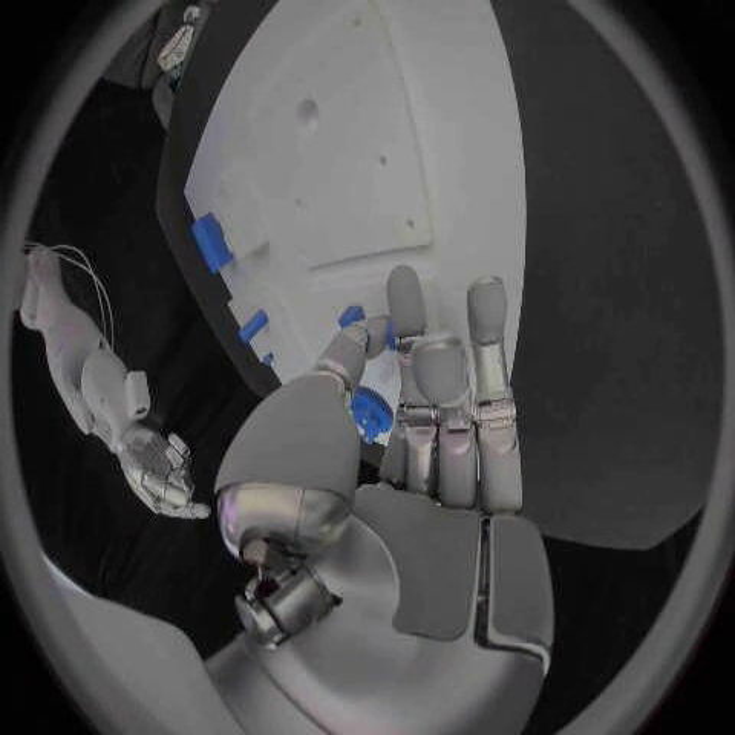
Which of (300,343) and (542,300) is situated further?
(300,343)

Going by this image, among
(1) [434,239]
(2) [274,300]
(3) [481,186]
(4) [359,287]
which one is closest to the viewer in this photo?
(3) [481,186]

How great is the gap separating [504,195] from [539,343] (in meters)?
0.077

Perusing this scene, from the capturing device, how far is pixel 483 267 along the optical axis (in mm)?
101

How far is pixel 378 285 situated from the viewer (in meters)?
0.138

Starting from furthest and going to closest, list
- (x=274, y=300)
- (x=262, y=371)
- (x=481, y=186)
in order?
(x=262, y=371)
(x=274, y=300)
(x=481, y=186)

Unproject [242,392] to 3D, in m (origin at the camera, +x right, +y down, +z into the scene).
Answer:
(-0.808, 0.128, 1.171)

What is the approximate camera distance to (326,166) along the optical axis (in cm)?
10.3

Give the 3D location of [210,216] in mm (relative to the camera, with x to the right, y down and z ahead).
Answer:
(-197, -149, 186)

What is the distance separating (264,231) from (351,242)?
10.7 cm

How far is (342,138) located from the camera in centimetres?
8.8

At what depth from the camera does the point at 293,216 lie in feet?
0.459

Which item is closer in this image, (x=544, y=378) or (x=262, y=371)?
(x=544, y=378)

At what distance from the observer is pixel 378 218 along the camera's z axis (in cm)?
10.9

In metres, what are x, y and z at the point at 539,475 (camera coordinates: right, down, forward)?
(0.186, 0.095, 0.170)

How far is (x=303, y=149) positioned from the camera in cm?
10.2

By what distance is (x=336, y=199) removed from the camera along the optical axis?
0.373 feet

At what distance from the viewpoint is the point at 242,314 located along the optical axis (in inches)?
11.36

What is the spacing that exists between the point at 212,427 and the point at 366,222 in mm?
1387

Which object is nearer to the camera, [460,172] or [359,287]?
[460,172]

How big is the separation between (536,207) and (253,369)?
591mm

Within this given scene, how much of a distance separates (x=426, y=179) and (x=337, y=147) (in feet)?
0.174
